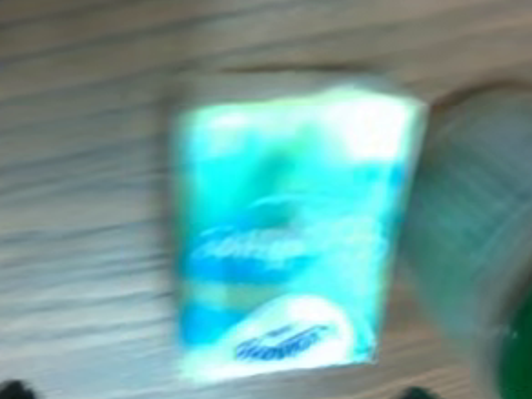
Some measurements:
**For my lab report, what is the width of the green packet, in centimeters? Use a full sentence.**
The span of the green packet from edge to edge is 5.1 centimetres.

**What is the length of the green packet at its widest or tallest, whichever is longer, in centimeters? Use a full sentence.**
In the real world, the longest dimension of the green packet is about 7.3 centimetres.

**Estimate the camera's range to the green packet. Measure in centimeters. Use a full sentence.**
Along the camera's viewing axis, the green packet is 12.5 centimetres out.

